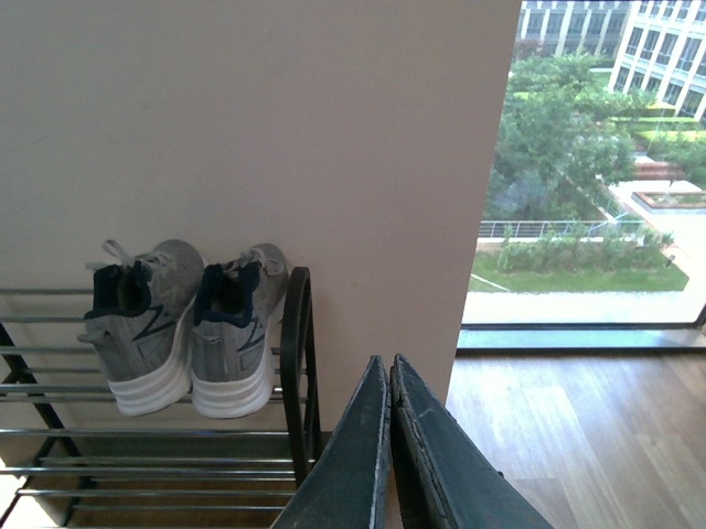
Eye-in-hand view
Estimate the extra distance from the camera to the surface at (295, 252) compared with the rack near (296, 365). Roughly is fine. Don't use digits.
One hundred fifty-nine millimetres.
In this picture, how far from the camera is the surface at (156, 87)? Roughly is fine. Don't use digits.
Five hundred twenty millimetres.
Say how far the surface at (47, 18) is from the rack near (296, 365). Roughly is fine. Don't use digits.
Four hundred sixty-eight millimetres.
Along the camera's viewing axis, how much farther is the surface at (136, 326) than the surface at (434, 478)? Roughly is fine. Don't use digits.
Three hundred fifty-five millimetres.
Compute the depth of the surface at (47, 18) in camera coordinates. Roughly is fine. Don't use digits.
Four hundred seventy-eight millimetres.
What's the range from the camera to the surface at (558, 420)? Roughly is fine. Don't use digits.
One thousand four hundred sixty-seven millimetres.
